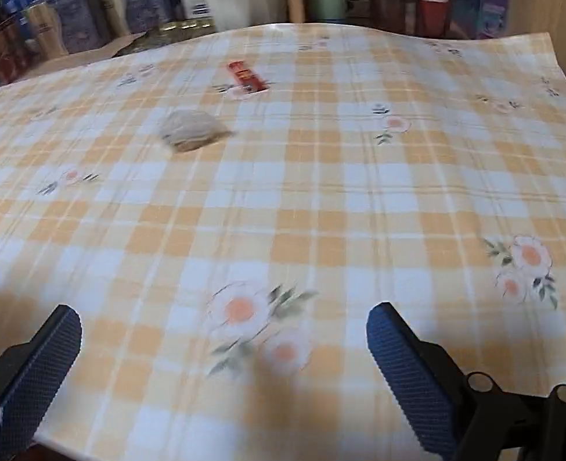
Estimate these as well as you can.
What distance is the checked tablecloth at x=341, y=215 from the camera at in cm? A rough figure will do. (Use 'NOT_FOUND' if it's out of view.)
Approximately 26 cm.
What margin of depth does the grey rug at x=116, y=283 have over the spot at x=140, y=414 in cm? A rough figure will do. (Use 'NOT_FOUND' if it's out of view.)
NOT_FOUND
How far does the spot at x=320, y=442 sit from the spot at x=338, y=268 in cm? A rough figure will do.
About 11 cm.
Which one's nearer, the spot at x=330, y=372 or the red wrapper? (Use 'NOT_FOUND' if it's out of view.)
The spot at x=330, y=372 is closer.
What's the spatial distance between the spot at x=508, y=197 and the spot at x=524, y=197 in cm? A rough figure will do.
The distance is about 2 cm.
